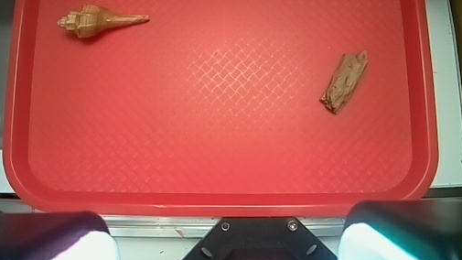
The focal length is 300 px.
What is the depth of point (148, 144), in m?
0.294
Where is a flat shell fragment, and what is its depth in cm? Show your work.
Pixel: (344, 81)
Opposite edges: (329, 109), (358, 53)
Size in the image = √((358 − 329)² + (109 − 53)²) = 63 px
Physical size ≈ 6.4 cm
Distance from the camera = focal length × physical size ÷ size in the image = 300 × 6.4 ÷ 63 = 30.5 cm
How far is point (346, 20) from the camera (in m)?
0.299
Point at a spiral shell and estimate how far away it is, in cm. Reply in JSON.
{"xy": [97, 20], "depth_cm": 29.0}
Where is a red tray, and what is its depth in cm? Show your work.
Pixel: (214, 205)
Opposite edges: (9, 64), (431, 64)
Size in the image = 431 − 9 = 422 px
Physical size ≈ 42.1 cm
Distance from the camera = focal length × physical size ÷ size in the image = 300 × 42.1 ÷ 422 = 29.9 cm
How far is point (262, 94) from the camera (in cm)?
29.5
